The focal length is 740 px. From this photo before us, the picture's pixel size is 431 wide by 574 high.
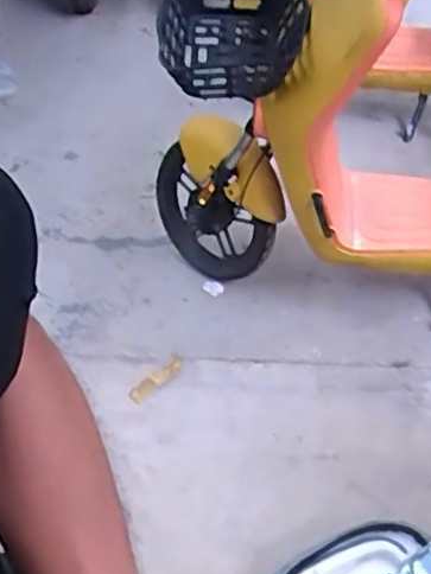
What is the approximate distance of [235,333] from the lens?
2.23m

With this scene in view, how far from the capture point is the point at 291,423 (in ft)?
6.79

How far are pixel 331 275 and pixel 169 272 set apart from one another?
585 mm

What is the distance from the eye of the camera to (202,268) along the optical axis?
227.5cm

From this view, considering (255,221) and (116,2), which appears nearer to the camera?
(255,221)

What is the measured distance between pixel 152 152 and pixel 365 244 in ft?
2.62

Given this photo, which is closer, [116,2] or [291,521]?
[291,521]

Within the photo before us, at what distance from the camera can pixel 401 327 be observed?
7.683 feet

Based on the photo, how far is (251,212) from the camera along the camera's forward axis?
1.97 metres

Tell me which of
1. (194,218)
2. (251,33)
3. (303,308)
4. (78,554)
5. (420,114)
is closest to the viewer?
(78,554)

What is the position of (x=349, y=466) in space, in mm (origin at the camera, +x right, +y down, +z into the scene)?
(360, 482, 2000)

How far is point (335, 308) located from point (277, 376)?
0.35 m

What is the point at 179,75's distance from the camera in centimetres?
136.0

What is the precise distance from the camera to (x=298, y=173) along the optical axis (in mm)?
1696

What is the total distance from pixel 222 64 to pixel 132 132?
1076mm

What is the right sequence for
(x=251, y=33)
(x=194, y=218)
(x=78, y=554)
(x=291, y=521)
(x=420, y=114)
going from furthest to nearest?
(x=420, y=114)
(x=194, y=218)
(x=291, y=521)
(x=251, y=33)
(x=78, y=554)

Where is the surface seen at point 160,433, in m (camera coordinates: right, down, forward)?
(-0.141, 0.380, 1.936)

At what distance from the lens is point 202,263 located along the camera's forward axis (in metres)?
2.27

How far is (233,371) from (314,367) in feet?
0.83

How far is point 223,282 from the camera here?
2277 millimetres

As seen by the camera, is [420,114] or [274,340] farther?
[420,114]

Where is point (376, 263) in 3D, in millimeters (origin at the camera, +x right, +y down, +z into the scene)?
(465, -67, 2120)

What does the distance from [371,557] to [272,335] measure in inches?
29.28
